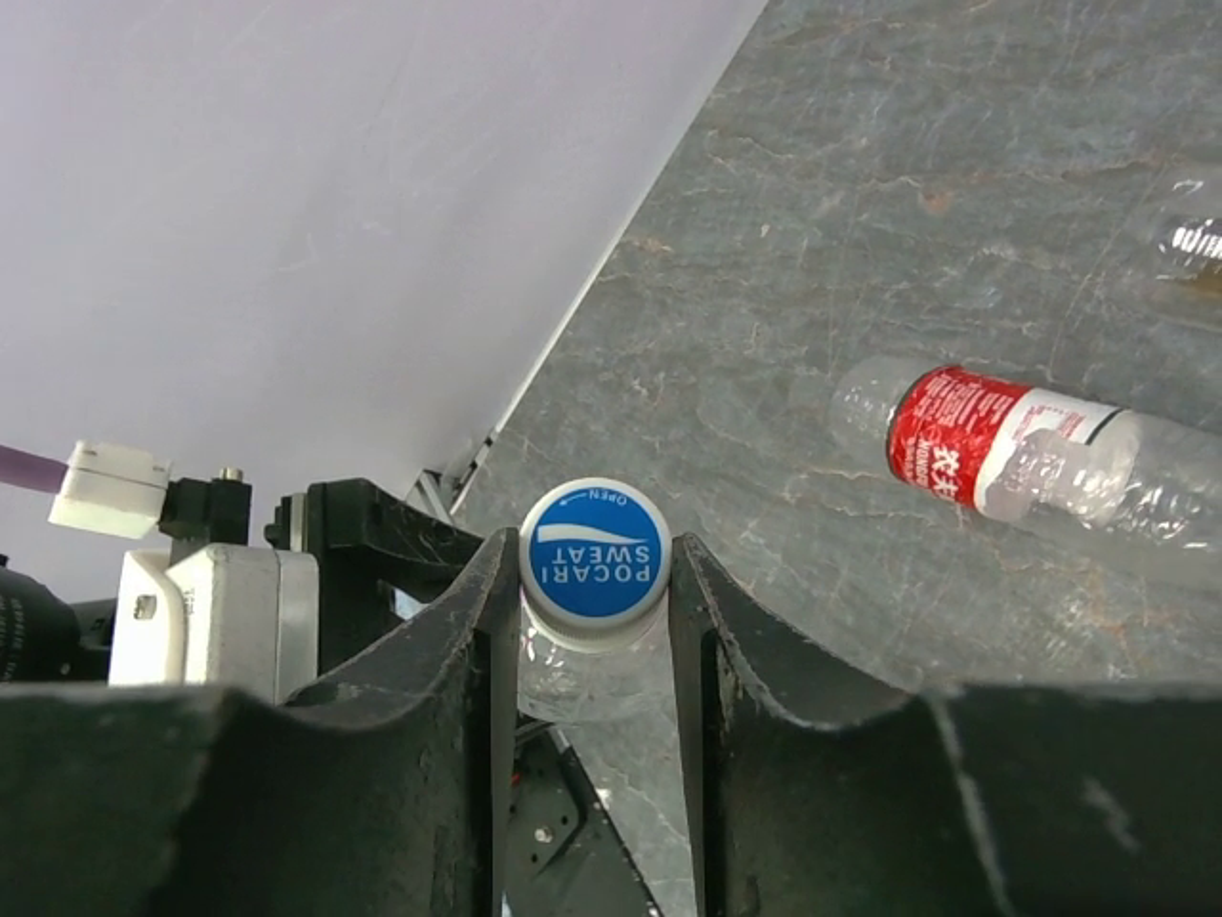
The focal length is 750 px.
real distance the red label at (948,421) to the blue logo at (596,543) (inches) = 10.3
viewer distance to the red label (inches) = 13.4
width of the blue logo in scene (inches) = 0.9
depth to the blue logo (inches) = 5.3
